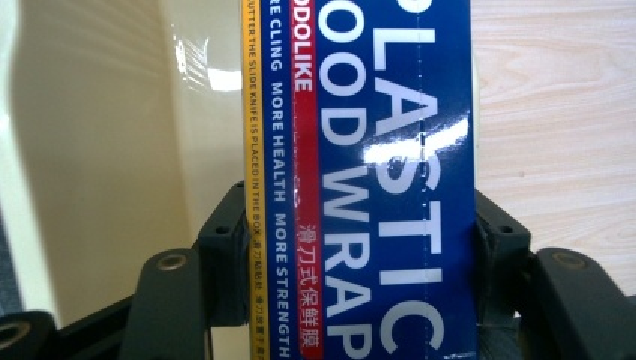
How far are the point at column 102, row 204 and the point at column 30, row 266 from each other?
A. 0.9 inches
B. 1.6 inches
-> B
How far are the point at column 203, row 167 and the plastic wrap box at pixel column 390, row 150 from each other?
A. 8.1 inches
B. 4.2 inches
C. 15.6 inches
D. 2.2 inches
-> A
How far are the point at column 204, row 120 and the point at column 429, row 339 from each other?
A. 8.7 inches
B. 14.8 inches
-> A
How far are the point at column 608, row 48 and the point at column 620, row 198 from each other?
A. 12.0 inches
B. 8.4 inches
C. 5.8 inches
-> C
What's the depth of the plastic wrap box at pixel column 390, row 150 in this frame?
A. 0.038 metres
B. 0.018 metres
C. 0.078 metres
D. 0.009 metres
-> C
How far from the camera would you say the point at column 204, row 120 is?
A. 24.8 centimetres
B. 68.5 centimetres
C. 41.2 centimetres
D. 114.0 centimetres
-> A
